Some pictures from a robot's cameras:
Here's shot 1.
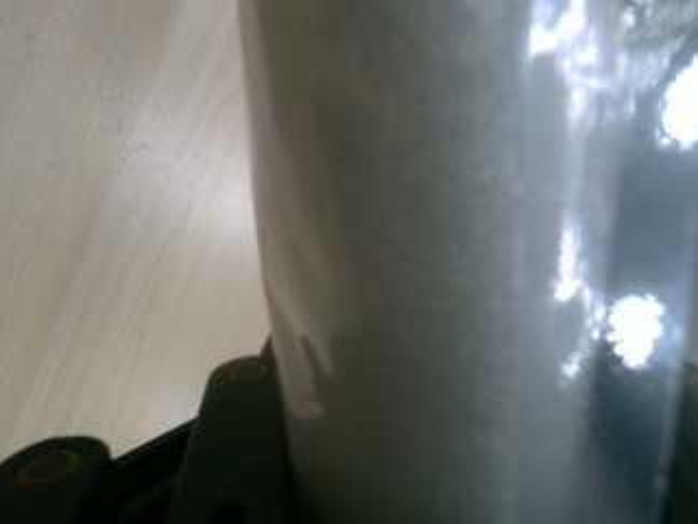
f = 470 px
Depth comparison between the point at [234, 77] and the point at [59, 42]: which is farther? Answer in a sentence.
It would be the point at [234, 77].
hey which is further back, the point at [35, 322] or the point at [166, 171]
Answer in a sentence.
That's the point at [166, 171].
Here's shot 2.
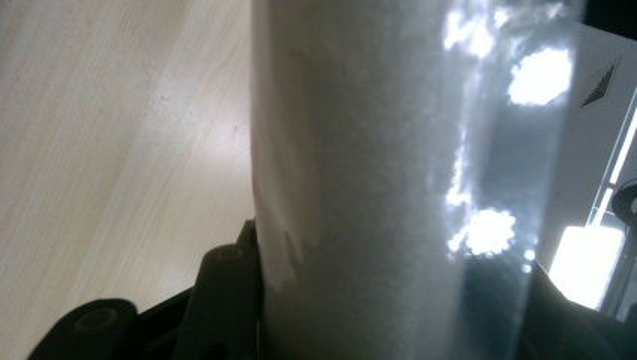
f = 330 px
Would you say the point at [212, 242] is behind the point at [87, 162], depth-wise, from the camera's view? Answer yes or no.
Yes
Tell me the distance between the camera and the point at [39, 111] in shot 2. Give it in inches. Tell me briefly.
5.5 inches from the camera.
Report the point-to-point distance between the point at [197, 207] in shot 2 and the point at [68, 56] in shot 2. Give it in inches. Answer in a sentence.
I'd say 7.4 inches.
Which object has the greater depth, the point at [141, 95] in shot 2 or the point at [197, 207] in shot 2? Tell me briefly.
the point at [197, 207] in shot 2
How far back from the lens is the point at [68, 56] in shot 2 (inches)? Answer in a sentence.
It's about 5.6 inches away.
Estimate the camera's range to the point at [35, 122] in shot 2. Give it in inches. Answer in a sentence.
It's 5.5 inches away.
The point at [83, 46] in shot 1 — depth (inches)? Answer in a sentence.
It's roughly 6.9 inches from the lens.
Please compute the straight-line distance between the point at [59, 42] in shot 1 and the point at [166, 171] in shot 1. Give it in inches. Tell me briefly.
3.2 inches
